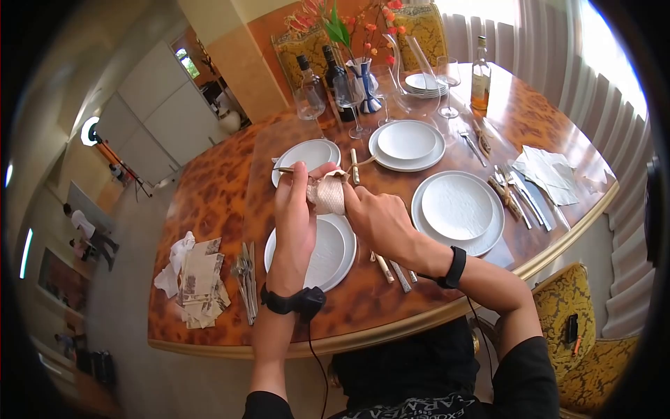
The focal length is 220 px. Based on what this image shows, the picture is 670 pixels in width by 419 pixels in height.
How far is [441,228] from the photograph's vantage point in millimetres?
417

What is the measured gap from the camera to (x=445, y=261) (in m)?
0.271

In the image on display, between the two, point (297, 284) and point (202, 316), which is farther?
point (202, 316)

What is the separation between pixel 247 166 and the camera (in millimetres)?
802

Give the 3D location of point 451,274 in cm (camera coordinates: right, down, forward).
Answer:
(16.8, 8.9, 26.5)

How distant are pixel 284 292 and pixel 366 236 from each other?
0.470 ft

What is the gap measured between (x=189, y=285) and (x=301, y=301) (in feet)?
1.591

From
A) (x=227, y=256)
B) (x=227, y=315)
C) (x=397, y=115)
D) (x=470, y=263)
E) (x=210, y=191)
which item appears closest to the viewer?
(x=470, y=263)

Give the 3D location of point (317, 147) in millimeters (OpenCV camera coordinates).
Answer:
(-52, -206, 660)

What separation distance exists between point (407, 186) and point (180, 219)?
90.2cm

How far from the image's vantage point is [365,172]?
1.962 ft

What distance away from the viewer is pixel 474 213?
1.330 feet

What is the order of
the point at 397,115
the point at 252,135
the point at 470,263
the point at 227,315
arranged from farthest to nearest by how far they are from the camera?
1. the point at 252,135
2. the point at 397,115
3. the point at 227,315
4. the point at 470,263

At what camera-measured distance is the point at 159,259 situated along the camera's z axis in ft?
2.236

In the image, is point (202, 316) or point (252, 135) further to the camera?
point (252, 135)

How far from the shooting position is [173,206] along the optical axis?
87.1cm

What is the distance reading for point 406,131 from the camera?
1.921 ft

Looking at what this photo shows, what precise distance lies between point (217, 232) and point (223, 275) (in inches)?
6.91

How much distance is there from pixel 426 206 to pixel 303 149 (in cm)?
42.2

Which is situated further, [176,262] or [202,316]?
[176,262]

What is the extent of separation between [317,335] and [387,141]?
534mm

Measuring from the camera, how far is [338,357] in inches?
21.38

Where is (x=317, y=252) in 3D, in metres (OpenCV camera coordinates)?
(-0.037, 0.090, 0.479)
